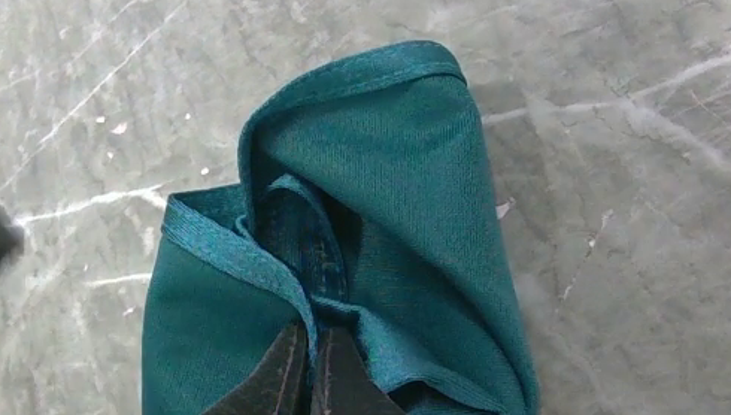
### Of the surface at (534, 45) and the surface at (701, 205), is the latter farther from the camera?
no

### Of the surface at (164, 278) and the surface at (479, 379), is the latter farther from the camera?
no

### Of the napkin at (379, 188) and the surface at (278, 41), is the latter farther from the camera?
yes

### How far apart, point to point, are the napkin at (379, 188) and the surface at (573, 199), in metres?
about 0.04 m

### How far from the camera would you say the surface at (573, 199) is, in metres?
about 0.14 m

### In this picture, how far from the camera is the surface at (412, 133), in metres?
about 0.14 m

### Can you estimate how far the surface at (701, 205) is from the surface at (479, 379), in metres?
about 0.06 m

